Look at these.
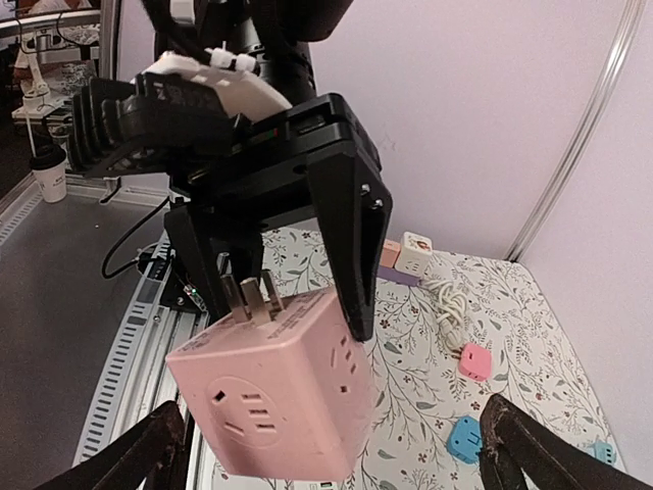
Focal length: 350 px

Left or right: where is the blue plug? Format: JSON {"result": "right"}
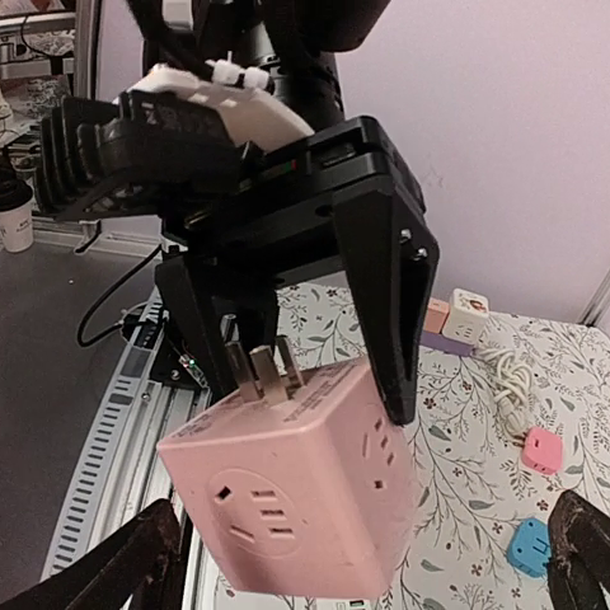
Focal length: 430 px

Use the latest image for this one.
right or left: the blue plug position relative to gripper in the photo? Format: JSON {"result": "right"}
